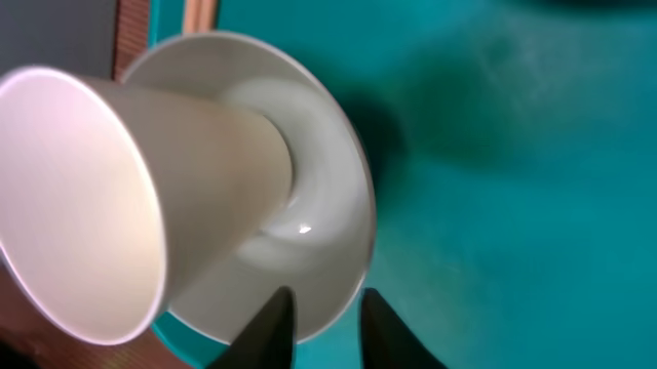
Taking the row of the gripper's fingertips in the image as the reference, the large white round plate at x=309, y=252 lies above it.
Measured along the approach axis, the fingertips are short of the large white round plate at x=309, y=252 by 5.6 centimeters.
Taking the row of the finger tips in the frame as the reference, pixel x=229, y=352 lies below it.
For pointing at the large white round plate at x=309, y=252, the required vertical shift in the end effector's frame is down.
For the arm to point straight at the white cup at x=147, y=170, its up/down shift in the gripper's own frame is 4.3 centimeters up.
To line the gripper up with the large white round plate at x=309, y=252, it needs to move 0.8 centimeters to the left.
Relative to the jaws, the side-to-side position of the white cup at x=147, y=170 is 3.9 centimeters to the left.
